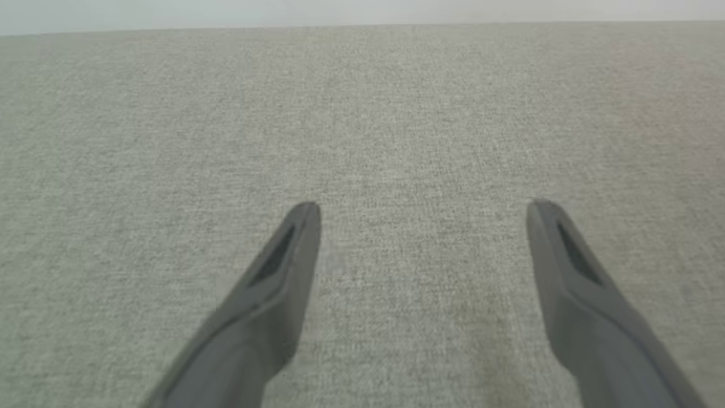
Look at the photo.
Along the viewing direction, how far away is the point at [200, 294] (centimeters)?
Roughly 15.6 centimetres from the viewpoint.
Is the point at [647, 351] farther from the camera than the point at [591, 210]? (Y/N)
N.
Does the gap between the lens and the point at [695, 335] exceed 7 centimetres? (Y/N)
Y.
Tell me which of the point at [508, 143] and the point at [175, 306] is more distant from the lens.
The point at [508, 143] is further away.
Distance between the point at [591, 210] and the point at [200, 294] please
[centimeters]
Best guess: 13.2 centimetres.
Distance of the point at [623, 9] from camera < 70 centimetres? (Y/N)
Y.
